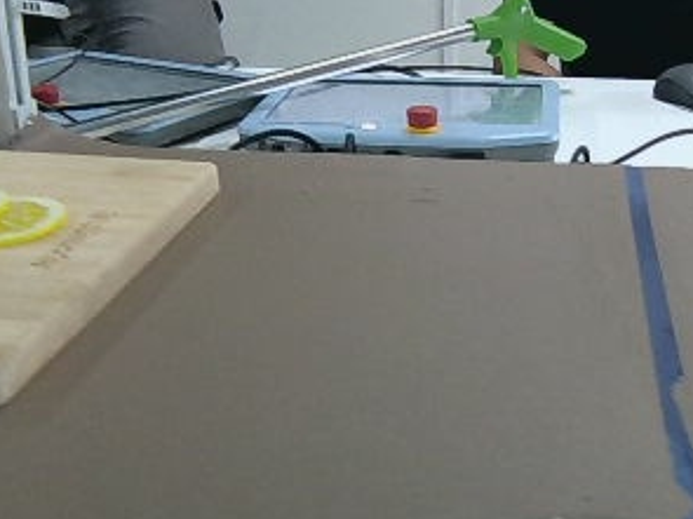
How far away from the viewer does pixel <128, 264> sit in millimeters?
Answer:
Around 498 mm.
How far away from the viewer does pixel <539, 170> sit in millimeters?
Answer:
Around 644 mm.
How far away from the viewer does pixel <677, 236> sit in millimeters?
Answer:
Around 539 mm.
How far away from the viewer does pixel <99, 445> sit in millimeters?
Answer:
Around 379 mm.
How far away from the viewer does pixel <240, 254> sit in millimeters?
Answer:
Around 530 mm.
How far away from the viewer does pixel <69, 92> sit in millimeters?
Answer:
Around 1119 mm.
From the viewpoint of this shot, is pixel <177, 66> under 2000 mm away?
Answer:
yes
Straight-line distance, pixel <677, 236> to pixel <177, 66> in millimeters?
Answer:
Roughly 800 mm.
